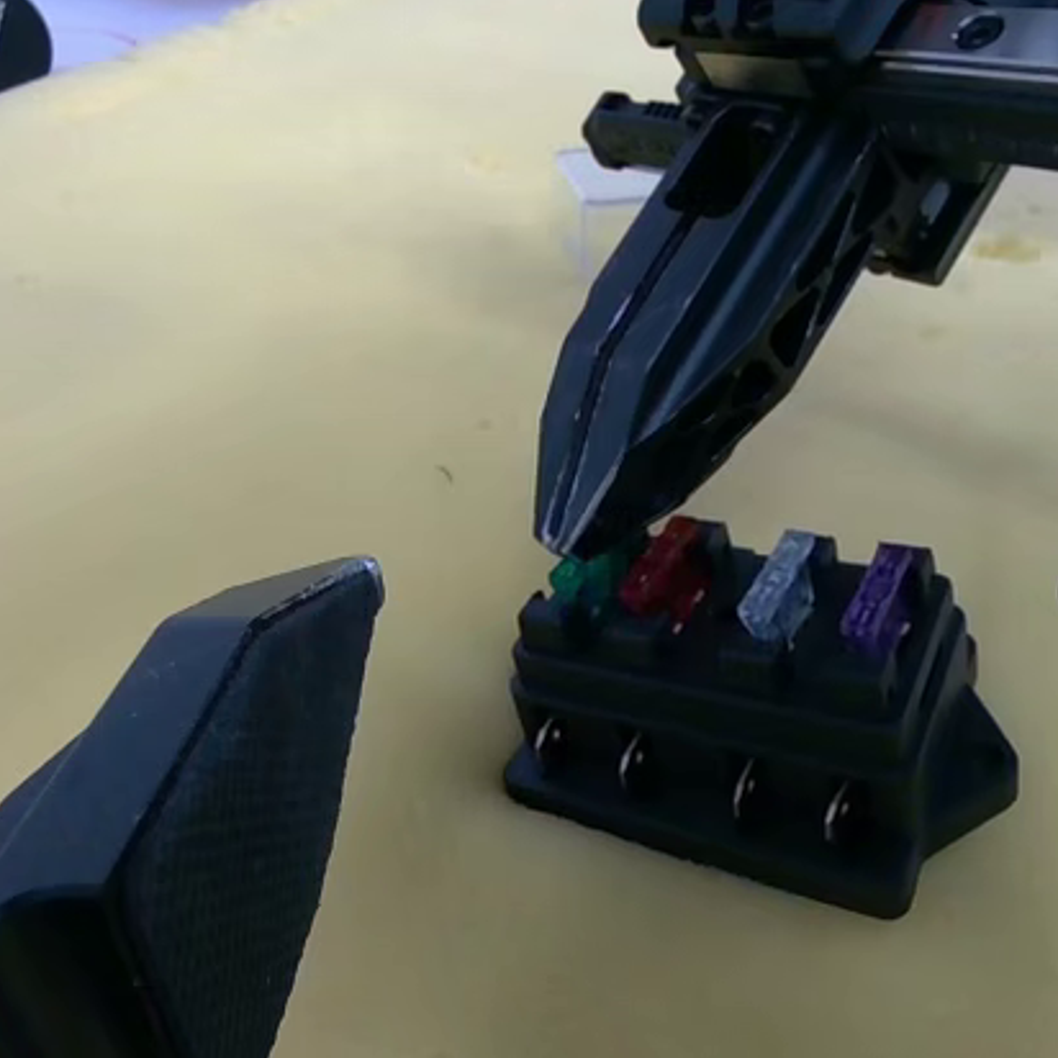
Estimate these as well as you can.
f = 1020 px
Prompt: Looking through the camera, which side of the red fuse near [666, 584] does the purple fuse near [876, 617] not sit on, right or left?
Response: left

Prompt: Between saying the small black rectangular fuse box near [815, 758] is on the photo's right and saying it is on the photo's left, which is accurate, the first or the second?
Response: the first

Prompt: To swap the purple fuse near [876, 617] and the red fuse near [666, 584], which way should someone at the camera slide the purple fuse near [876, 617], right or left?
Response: left

